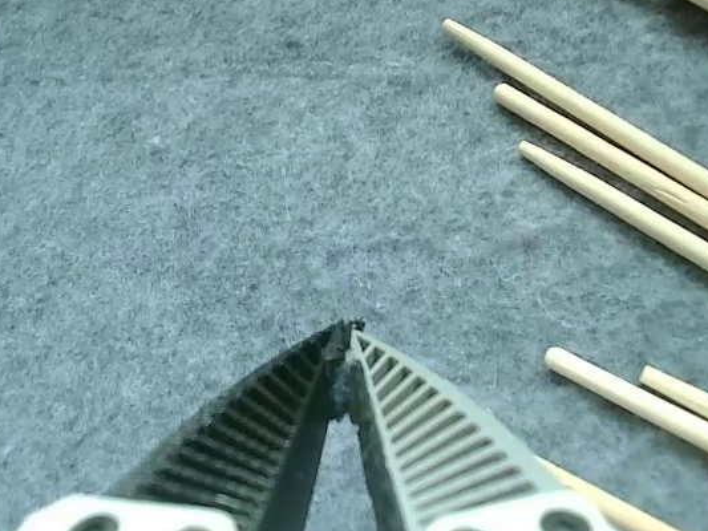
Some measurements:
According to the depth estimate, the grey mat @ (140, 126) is 21.7 centimeters from the camera.
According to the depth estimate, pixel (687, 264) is 14.3 centimeters from the camera.
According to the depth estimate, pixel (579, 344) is 14.6 centimeters from the camera.
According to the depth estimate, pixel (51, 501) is 18.4 centimeters from the camera.
